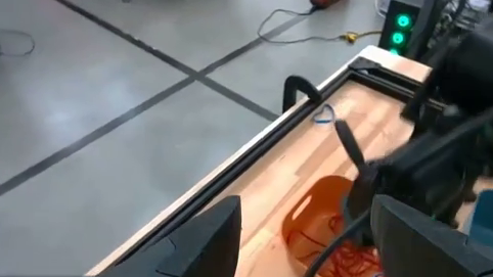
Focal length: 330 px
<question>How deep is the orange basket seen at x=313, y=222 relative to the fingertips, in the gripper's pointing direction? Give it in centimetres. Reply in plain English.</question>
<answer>Around 35.3 centimetres forward.</answer>
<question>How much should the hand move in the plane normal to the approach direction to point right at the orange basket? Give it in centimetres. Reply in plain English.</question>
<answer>About 4.0 centimetres to the right and 22.1 centimetres down.</answer>
